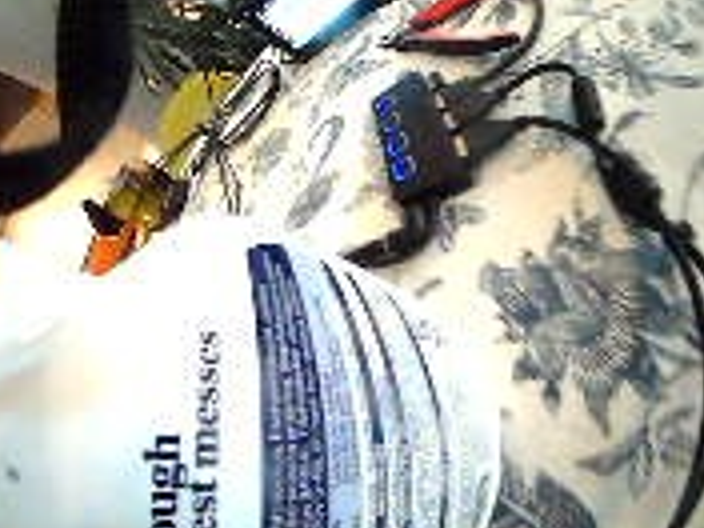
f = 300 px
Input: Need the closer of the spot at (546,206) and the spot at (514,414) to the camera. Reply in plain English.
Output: The closer one is the spot at (514,414).
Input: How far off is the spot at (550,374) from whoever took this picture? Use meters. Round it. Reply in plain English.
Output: Its depth is about 0.10 m.
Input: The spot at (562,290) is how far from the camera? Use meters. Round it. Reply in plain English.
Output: It's about 0.11 m away.
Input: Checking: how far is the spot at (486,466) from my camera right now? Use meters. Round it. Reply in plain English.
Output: That's 0.08 m.
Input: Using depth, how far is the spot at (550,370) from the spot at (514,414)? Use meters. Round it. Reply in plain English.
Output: About 0.02 m.
